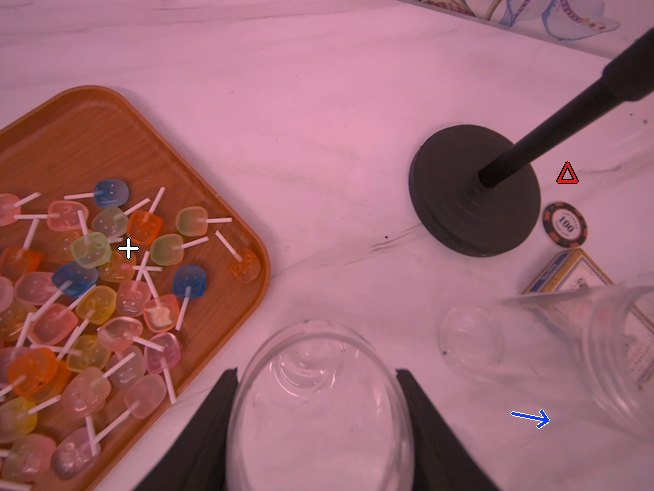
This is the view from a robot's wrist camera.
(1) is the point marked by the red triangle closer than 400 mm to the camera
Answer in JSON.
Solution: {"value": true}
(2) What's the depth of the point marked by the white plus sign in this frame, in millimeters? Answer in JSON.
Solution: {"value_mm": 192}
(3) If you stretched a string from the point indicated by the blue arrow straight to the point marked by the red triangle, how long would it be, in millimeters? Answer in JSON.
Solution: {"value_mm": 207}
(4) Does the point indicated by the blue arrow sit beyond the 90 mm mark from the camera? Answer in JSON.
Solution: {"value": true}
